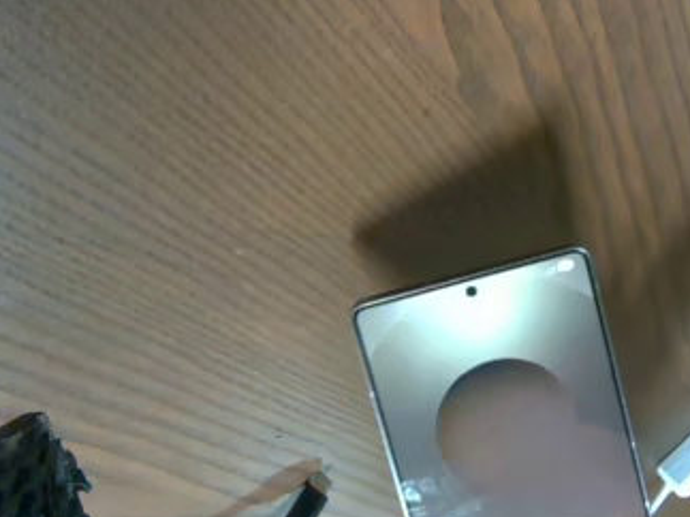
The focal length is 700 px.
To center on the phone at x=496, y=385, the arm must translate right.
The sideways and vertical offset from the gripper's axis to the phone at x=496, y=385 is 0.026 metres to the right and 0.070 metres down.
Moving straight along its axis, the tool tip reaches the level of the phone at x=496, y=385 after 0.099 metres.
